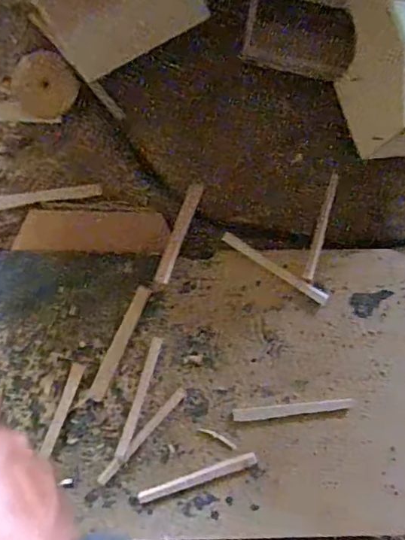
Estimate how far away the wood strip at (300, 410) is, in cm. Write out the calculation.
Edge pixels: (232, 417), (355, 402)
True size ≈ 9.4 cm
Size in the image = √((355 - 232)² + (417 - 402)²) = 124 px
Focal length ≈ 520 px
Depth = focal length × true size / size in the image = 520 × 9.4 / 124 = 39.4 cm
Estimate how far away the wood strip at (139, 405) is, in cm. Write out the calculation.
Edge pixels: (159, 337), (119, 458)
True size ≈ 9.6 cm
Size in the image = √((159 - 119)² + (458 - 337)²) = 127 px
Depth = focal length × true size / size in the image = 520 × 9.6 / 127 = 39.3 cm
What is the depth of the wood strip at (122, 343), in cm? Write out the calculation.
Edge pixels: (145, 286), (93, 400)
True size ≈ 9.6 cm
Size in the image = √((145 - 93)² + (400 - 286)²) = 125 px
Depth = focal length × true size / size in the image = 520 × 9.6 / 125 = 39.9 cm
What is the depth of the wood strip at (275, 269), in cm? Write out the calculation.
Edge pixels: (223, 234), (327, 301)
True size ≈ 9.5 cm
Size in the image = √((327 - 223)² + (301 - 234)²) = 124 px
Depth = focal length × true size / size in the image = 520 × 9.5 / 124 = 39.8 cm
